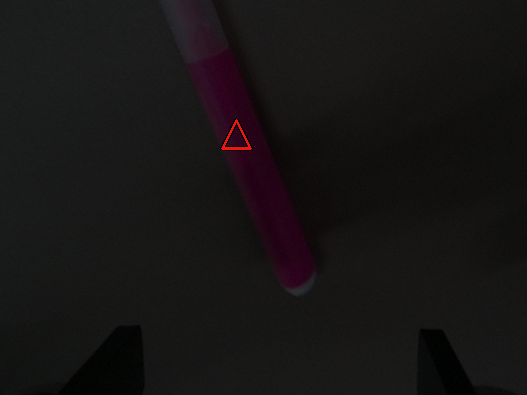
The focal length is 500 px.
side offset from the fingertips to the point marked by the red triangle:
1.6 cm to the left.
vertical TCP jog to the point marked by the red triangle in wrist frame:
6.8 cm up.
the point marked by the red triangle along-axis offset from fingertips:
1.0 cm.
